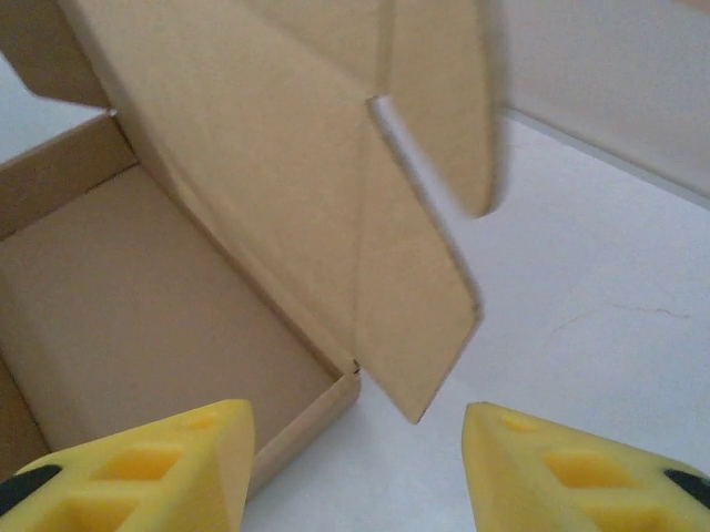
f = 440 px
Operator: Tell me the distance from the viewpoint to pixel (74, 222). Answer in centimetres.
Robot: 35.4 cm
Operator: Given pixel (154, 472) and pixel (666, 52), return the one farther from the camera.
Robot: pixel (666, 52)
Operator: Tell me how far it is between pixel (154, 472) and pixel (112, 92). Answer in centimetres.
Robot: 31.7 cm
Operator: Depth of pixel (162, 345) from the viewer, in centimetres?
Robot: 29.3 cm
